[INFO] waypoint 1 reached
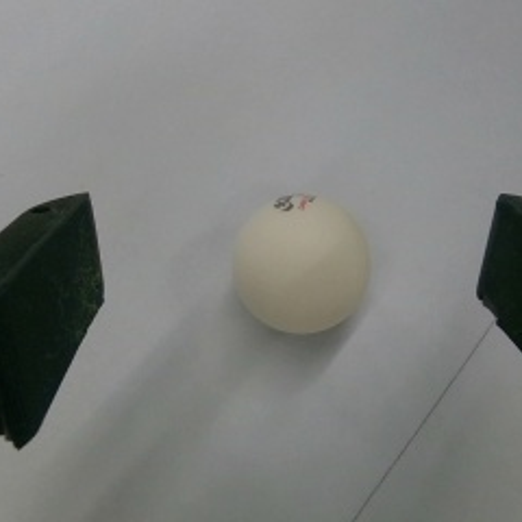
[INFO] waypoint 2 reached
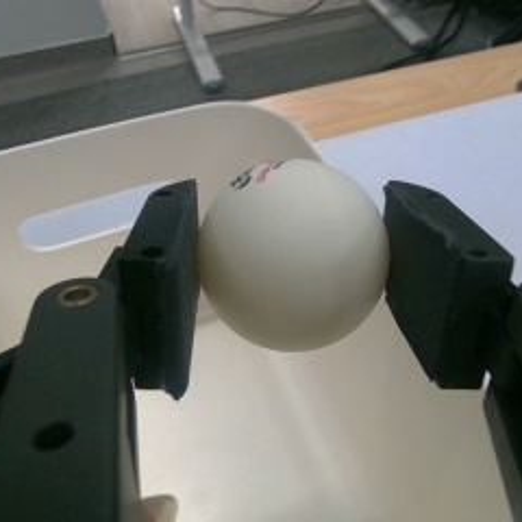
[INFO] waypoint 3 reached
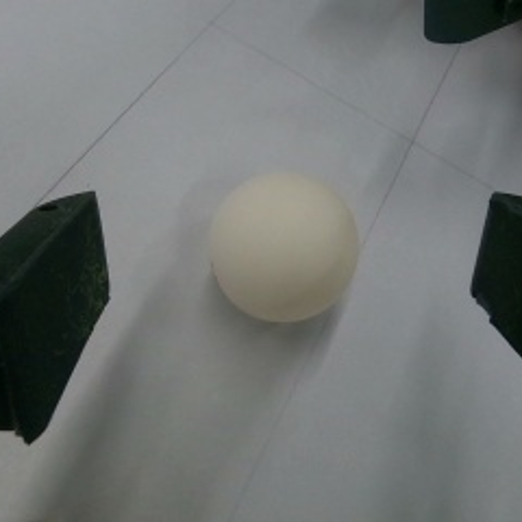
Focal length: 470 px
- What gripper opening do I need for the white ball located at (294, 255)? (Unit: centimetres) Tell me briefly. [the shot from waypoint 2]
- Best guess: 4.2 cm.
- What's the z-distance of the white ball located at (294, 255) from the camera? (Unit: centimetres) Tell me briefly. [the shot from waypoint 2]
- The camera is 9.8 cm from the white ball located at (294, 255).
